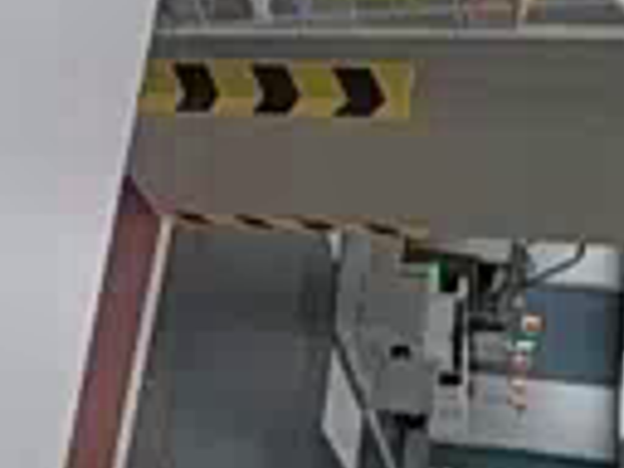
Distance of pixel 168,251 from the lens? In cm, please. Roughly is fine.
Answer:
~343 cm
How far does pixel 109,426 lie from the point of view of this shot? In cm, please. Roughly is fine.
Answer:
~300 cm
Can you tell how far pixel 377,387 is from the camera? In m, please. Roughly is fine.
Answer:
~8.77 m
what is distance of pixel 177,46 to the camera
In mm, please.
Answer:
~2448 mm
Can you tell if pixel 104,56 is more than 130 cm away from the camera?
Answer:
nope
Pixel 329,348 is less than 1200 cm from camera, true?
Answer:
yep
